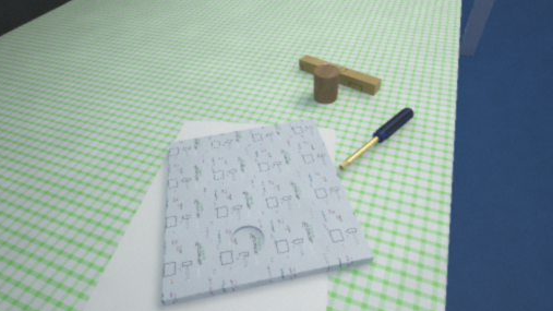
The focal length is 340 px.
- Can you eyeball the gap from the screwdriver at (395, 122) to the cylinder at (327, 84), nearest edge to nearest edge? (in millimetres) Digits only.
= 82
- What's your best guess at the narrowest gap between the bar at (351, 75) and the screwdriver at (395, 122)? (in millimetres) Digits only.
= 52
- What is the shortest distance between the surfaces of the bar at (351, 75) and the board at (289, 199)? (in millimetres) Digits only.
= 99
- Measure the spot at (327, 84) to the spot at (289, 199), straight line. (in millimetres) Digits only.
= 181
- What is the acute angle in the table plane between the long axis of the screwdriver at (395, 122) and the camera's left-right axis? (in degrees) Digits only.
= 43
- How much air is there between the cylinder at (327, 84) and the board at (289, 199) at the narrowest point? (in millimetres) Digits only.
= 46
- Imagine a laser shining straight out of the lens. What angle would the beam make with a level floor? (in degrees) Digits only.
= 45
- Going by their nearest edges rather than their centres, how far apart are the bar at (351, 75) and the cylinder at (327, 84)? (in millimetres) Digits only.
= 22
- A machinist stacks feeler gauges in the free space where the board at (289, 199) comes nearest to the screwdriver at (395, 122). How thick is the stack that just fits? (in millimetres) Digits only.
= 6
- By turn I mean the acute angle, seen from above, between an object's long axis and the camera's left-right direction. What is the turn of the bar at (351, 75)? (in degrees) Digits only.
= 39
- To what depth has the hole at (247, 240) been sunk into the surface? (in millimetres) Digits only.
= 4
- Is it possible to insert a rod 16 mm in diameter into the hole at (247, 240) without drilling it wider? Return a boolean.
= True
